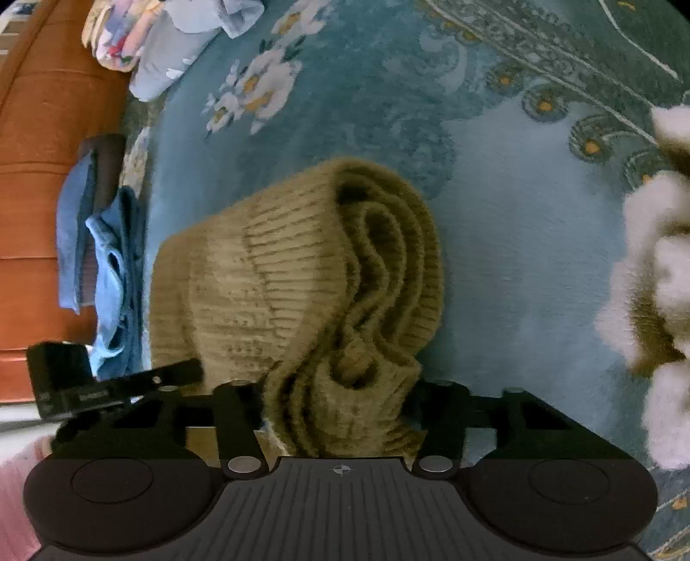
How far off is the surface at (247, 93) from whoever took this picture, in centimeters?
26.5 centimeters

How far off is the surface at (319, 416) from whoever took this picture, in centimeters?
9.8 centimeters

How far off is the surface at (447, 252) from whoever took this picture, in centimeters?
14.1 centimeters

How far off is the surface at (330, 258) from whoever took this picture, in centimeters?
10.1 centimeters

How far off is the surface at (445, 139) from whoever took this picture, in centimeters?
13.9 centimeters

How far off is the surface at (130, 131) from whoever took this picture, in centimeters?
63.3 centimeters

